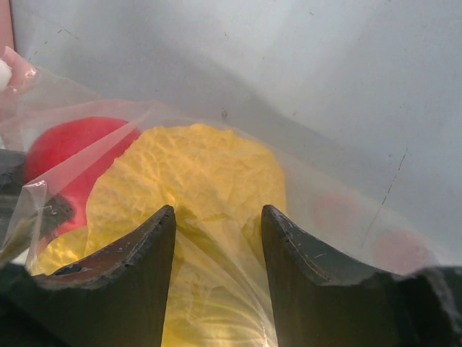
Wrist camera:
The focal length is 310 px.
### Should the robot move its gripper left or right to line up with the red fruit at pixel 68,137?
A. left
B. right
A. left

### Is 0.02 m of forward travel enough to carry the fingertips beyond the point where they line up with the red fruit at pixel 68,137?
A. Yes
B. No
B. No

